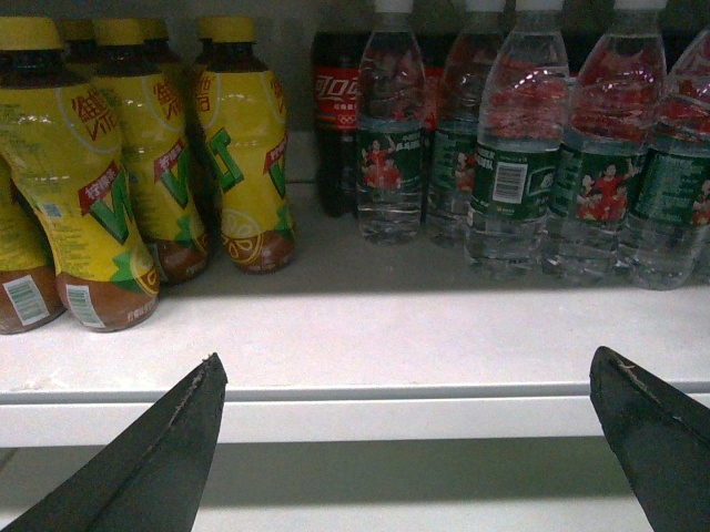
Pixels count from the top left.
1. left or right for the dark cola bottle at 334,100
left
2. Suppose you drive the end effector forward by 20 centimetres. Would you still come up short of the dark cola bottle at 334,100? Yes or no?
yes
